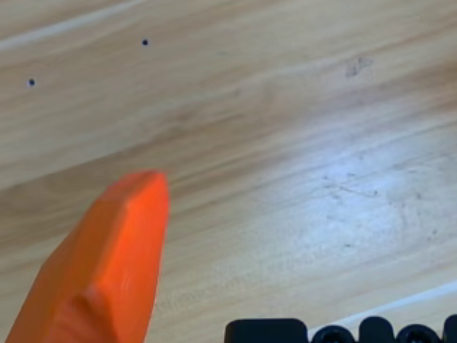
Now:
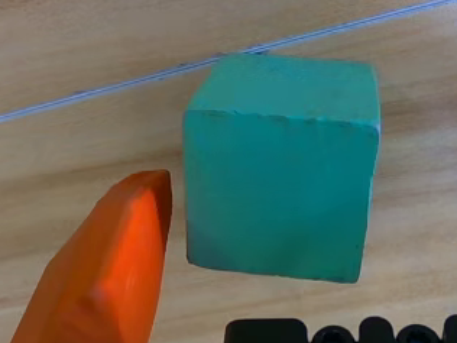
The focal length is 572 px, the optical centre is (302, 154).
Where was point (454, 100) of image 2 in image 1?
out of view
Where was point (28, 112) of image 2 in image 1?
out of view
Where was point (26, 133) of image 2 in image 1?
out of view
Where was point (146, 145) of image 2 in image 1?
out of view
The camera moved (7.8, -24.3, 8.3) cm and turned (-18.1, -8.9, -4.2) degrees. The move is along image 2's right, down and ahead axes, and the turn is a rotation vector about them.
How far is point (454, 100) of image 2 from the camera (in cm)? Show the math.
Same point in image 1: out of view, so can't triangulate
Estimated depth ≈ 15.2 cm
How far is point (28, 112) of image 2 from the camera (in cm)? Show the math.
Same point in image 1: out of view, so can't triangulate
Estimated depth ≈ 16.4 cm
